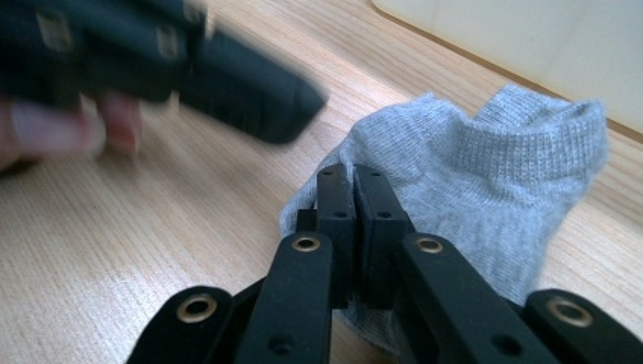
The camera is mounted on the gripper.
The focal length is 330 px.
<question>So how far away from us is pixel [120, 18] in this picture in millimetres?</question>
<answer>76</answer>
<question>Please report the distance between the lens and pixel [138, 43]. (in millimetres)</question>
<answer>76</answer>
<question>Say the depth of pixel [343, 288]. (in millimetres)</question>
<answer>76</answer>
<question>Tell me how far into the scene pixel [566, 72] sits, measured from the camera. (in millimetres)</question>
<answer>134</answer>
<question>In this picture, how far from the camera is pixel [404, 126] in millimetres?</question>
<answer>94</answer>
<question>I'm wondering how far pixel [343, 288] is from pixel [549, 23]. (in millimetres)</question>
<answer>131</answer>
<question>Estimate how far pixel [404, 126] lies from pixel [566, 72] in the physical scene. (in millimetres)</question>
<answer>92</answer>
